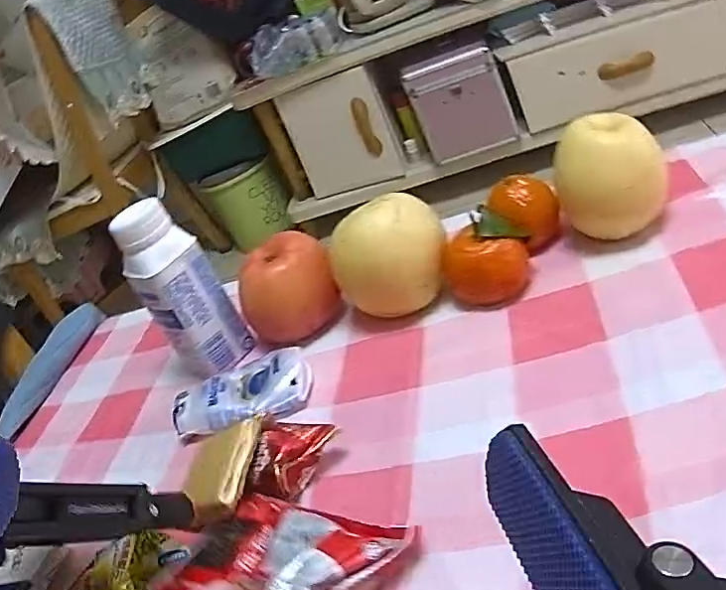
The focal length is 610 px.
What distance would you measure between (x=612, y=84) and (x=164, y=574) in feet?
4.456

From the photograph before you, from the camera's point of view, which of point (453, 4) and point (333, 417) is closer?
point (333, 417)

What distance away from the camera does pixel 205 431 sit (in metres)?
0.368

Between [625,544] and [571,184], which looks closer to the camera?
[625,544]

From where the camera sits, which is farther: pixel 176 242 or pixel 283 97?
pixel 283 97

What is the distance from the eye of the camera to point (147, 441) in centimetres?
40.5

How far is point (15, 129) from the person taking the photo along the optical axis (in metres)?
1.183

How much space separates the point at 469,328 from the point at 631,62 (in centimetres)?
115.3

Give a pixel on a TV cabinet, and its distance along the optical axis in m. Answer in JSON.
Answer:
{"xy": [601, 59], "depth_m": 1.241}

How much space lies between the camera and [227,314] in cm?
43.4

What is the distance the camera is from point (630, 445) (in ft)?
0.850

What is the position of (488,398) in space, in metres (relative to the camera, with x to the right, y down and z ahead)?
(0.068, 0.055, 0.322)

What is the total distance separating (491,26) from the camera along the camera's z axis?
1305 millimetres

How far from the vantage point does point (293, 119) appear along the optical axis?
143.0 centimetres

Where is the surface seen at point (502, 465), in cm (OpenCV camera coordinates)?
(2.7, 3.2, 11.2)

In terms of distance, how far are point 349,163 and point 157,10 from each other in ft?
2.319

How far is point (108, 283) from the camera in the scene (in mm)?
1891

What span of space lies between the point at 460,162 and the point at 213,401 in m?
1.147
